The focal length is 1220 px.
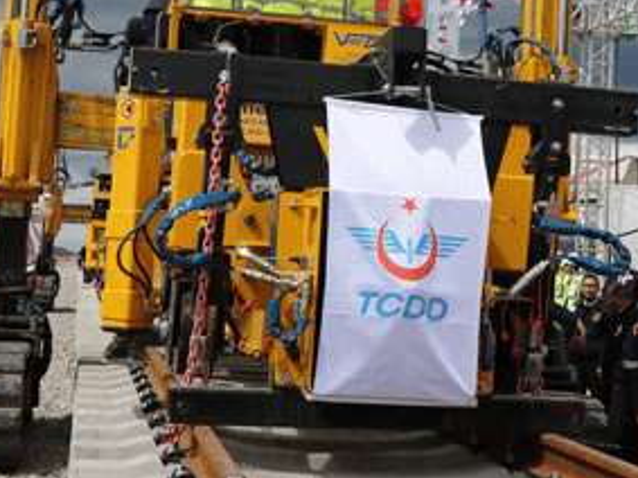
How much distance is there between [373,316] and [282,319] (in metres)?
0.55

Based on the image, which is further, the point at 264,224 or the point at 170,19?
the point at 170,19

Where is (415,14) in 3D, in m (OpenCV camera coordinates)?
(0.67, -1.56, 8.44)

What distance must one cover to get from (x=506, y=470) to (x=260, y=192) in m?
1.96

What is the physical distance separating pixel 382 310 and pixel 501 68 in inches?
88.2

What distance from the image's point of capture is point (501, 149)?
5.96 metres

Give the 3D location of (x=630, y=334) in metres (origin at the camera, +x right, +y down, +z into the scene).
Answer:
(2.22, 0.69, 8.61)

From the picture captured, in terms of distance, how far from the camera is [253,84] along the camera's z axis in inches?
222

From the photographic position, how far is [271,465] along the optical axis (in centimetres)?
642

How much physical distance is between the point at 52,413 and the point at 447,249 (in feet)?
24.2

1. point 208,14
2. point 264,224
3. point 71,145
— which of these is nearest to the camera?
point 264,224

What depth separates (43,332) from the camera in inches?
388

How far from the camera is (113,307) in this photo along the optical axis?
8.55 meters

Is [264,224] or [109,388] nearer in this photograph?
[264,224]

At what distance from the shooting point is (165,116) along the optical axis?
321 inches

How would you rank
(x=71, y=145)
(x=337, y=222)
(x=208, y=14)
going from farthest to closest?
(x=71, y=145) > (x=208, y=14) > (x=337, y=222)

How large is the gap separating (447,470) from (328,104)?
7.08 feet

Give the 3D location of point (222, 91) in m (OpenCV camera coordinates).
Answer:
(-0.44, -0.67, 5.59)

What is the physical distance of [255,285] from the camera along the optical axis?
5.98m

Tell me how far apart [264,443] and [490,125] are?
2.25 metres

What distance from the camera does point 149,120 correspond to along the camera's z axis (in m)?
8.24

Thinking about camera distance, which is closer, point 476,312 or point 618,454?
point 476,312

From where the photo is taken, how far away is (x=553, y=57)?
24.0ft
